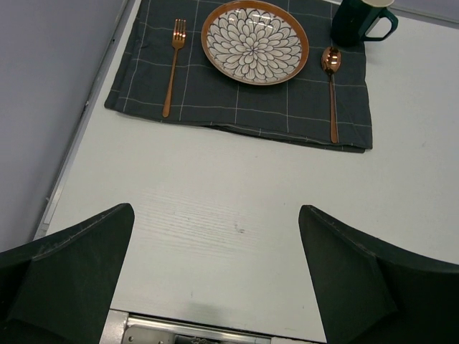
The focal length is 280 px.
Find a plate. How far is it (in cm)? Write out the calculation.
Location: (254, 42)
Opposite edges: (203, 27), (306, 57)
Apparent span = √((306 - 203)² + (57 - 27)²) = 107 px
Actual span ≈ 20.1 cm
Distance from the camera = focal length · actual span / apparent span = 280 · 20.1 / 107 = 52.6 cm
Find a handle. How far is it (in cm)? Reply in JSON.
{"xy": [384, 13], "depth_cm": 50.1}
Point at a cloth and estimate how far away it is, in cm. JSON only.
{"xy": [289, 111], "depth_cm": 51.3}
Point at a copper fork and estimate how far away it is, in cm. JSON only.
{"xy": [179, 36], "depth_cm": 53.8}
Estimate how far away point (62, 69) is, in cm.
45.7
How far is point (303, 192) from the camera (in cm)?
47.2
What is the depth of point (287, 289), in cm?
41.9
